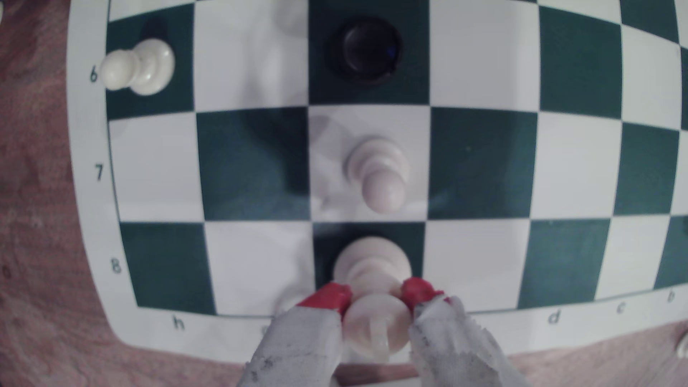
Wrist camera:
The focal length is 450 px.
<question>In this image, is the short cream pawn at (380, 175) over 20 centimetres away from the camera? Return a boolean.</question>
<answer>false</answer>
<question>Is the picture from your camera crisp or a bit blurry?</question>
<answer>It is a bit blurry and hazy.</answer>
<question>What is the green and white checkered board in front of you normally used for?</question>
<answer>Playing chess</answer>
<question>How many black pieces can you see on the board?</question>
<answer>I can see one black piece.</answer>
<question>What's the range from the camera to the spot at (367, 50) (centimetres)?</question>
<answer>That's 9.1 centimetres.</answer>
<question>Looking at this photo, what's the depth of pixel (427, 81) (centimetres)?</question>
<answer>Maybe 12.8 centimetres.</answer>
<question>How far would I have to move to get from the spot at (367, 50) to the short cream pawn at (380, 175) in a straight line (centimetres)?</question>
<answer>Estimated: 3.2 centimetres.</answer>
